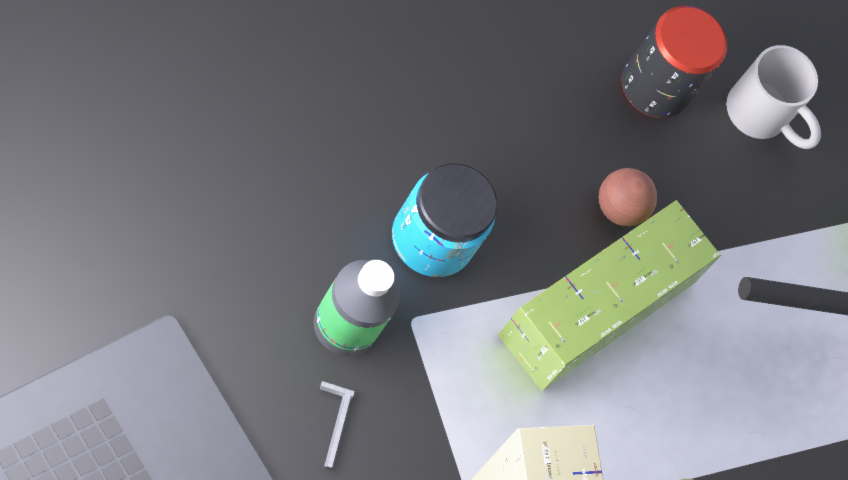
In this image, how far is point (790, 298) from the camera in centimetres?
241.8

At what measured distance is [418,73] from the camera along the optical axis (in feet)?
8.34

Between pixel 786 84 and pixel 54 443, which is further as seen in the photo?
pixel 786 84

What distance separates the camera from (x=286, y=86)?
2.50 m

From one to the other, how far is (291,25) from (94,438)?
478 mm

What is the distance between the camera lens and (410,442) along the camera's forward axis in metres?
2.39

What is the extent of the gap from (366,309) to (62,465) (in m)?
0.30

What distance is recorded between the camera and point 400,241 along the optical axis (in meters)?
2.44

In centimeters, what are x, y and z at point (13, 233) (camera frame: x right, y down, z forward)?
(-37.6, -0.6, 236.7)

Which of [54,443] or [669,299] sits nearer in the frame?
[54,443]

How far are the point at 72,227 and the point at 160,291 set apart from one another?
0.10 meters

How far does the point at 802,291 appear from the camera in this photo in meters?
2.42

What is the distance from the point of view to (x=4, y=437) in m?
2.28

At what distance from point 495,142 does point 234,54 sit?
269 millimetres

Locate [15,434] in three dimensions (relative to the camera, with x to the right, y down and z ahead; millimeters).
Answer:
(-361, 172, 2281)

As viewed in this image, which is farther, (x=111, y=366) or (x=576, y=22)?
(x=576, y=22)

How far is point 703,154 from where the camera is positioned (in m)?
2.59
